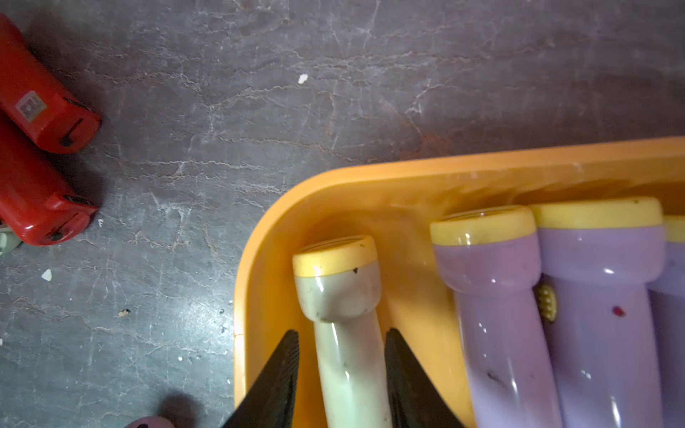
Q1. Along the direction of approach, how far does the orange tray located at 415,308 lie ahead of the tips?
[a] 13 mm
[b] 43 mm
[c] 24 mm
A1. [b] 43 mm

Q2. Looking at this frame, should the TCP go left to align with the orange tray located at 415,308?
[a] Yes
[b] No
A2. [b] No

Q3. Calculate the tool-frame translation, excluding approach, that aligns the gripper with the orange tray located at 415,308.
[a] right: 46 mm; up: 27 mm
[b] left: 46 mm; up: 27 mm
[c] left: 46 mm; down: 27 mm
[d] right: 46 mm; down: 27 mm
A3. [d] right: 46 mm; down: 27 mm

